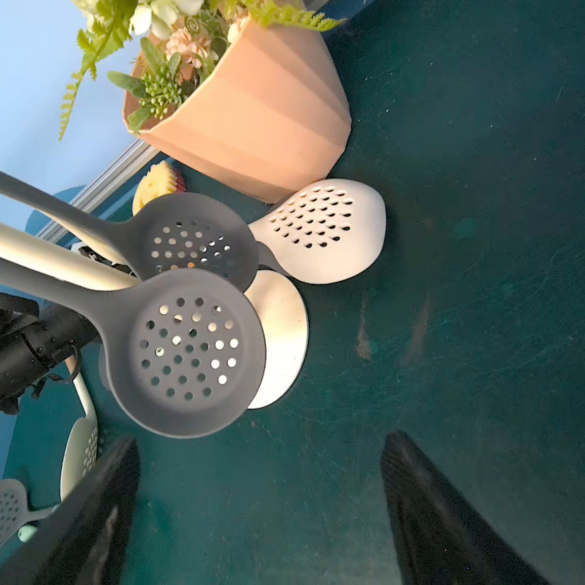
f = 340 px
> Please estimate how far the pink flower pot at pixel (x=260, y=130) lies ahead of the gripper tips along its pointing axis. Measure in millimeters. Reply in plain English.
Along the tool axis, the pink flower pot at pixel (x=260, y=130) sits beyond the tool tip by 252 mm.
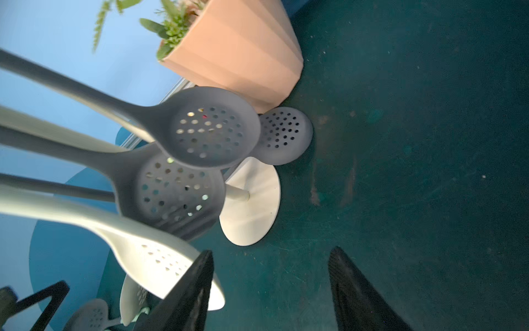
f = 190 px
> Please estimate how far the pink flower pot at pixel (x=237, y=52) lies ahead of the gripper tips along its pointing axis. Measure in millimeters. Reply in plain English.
Along the tool axis, the pink flower pot at pixel (x=237, y=52) sits beyond the tool tip by 209 mm.
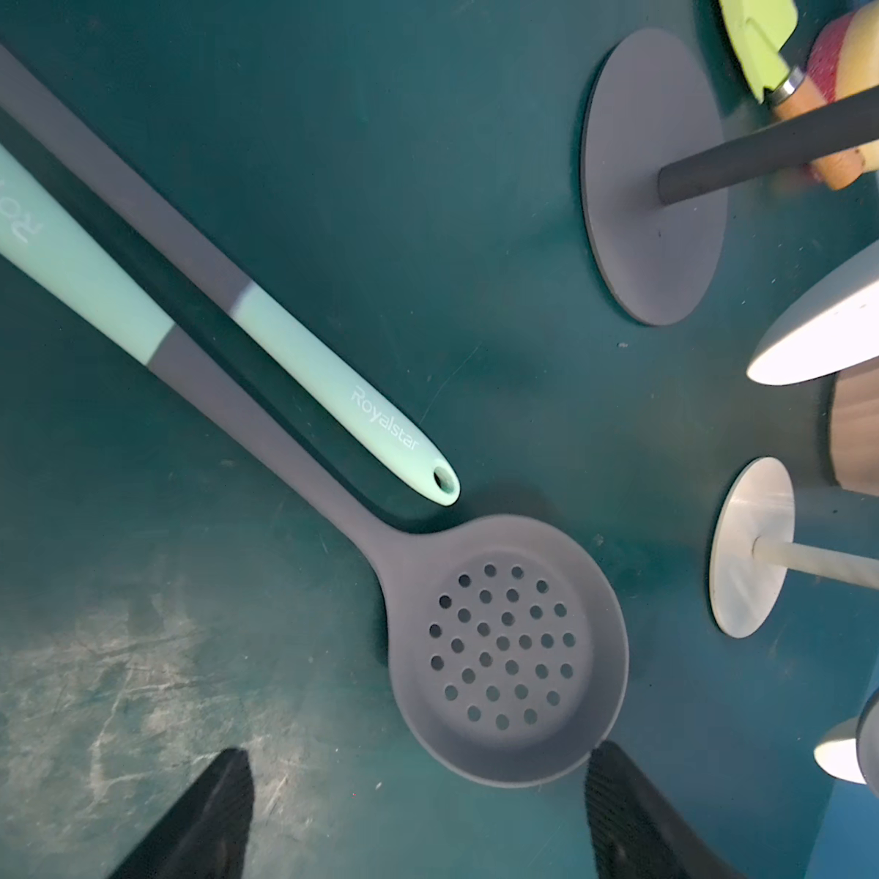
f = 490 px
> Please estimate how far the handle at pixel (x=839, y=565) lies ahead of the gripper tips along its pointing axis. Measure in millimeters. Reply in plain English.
Along the tool axis, the handle at pixel (x=839, y=565) sits beyond the tool tip by 223 mm.
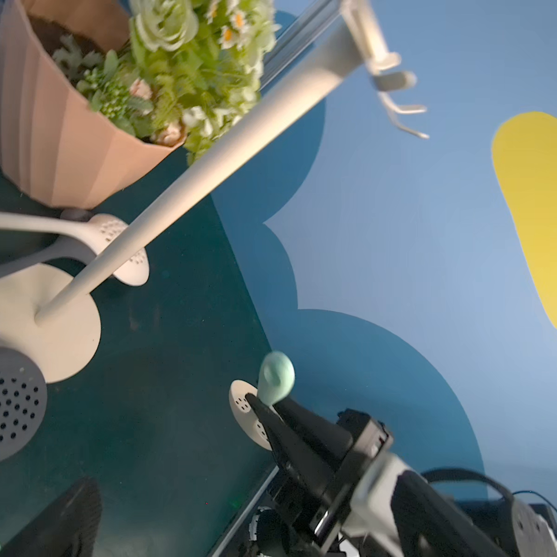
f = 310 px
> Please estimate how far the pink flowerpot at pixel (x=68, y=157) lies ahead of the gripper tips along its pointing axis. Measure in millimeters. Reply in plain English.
Along the tool axis, the pink flowerpot at pixel (x=68, y=157) sits beyond the tool tip by 301 mm.
